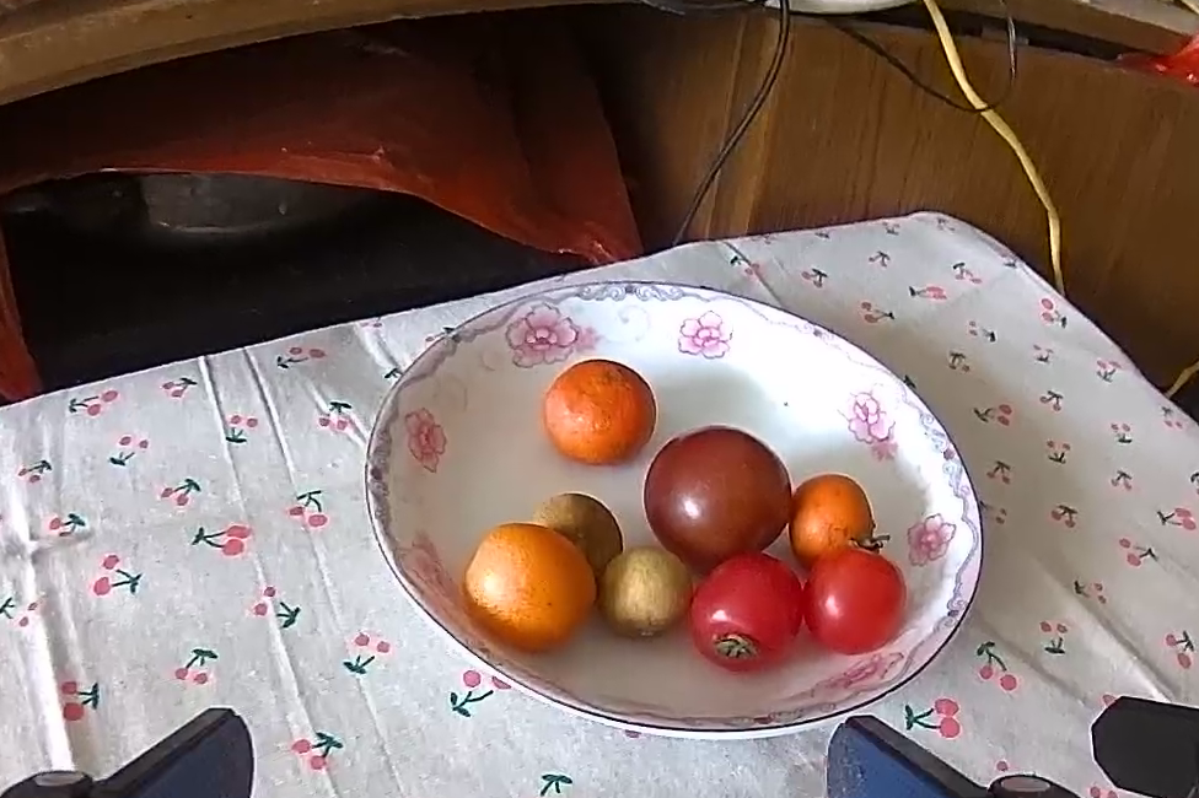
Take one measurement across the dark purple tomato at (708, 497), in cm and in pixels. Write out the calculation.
Physical span: about 4.1 cm
Endpoints: (649, 522), (784, 467)
Span in pixels = sqrt((784 - 649)^2 + (522 - 467)^2) = 146 px
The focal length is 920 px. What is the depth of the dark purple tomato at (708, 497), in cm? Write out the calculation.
Distance from the camera = focal length * physical span / span in pixels = 920 * 4.1 / 146 = 25.8 cm
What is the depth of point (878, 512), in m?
0.278
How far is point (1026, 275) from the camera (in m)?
0.385
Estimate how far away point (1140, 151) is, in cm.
41.7
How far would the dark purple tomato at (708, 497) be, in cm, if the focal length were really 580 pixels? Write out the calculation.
Distance from the camera = focal length * physical span / span in pixels = 580 * 4.1 / 146 = 16.3 cm
